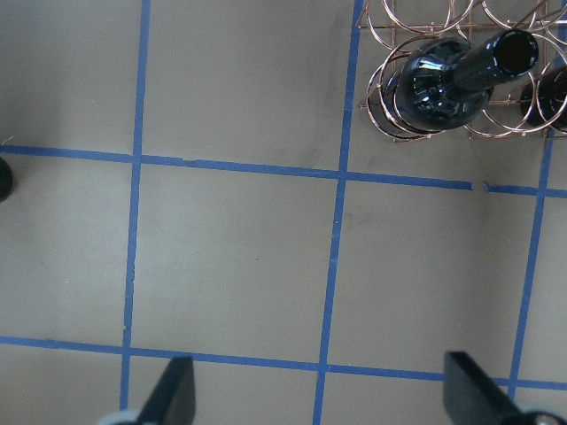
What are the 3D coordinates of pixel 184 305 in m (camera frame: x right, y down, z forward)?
(-0.129, 0.119, 0.507)

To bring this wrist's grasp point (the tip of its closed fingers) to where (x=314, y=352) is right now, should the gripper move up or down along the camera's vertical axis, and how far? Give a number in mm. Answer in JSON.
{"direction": "down", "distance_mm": 119}

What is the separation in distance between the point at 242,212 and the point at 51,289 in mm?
256

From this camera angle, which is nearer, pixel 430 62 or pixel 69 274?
pixel 430 62

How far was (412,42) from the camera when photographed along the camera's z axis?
470mm

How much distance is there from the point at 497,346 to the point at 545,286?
0.09 m

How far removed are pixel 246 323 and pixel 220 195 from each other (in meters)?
0.16

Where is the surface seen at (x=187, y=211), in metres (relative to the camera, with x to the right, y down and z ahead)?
(-0.123, 0.002, 0.495)

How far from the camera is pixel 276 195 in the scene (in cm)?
49.2

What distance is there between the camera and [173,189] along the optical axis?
1.615ft

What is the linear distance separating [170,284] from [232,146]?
7.32 inches

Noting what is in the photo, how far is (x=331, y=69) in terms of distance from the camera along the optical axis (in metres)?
0.48

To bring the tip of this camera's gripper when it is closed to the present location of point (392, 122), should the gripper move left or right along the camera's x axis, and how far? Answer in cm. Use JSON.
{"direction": "right", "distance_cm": 8.7}

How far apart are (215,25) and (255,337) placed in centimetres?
37.7

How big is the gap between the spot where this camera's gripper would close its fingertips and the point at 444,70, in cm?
23.3

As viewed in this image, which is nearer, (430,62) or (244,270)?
(430,62)

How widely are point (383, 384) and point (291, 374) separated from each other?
11.5cm

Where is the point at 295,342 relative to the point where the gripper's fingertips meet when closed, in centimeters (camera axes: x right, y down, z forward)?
(-0.3, 10.5, 35.1)

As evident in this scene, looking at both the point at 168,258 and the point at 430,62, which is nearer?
the point at 430,62

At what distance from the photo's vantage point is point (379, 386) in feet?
1.69

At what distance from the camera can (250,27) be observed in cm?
47.2

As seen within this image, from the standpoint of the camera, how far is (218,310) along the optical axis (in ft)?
1.67

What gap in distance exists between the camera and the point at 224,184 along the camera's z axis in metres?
0.49

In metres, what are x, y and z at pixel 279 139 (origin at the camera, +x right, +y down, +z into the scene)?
(-0.011, -0.083, 0.485)

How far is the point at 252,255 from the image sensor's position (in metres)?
0.50
